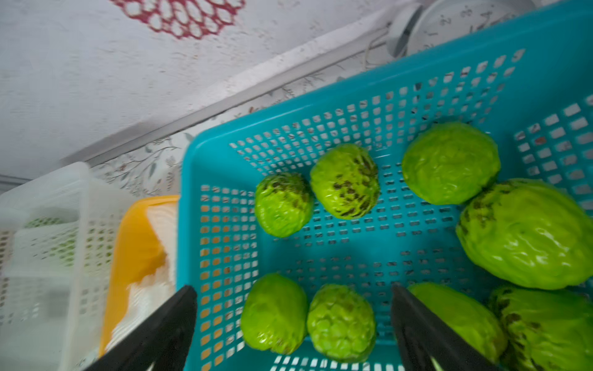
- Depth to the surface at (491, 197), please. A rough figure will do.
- Somewhere near 157 mm.
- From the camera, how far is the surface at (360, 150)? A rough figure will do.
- I'd say 199 mm.
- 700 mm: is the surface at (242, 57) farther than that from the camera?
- No.
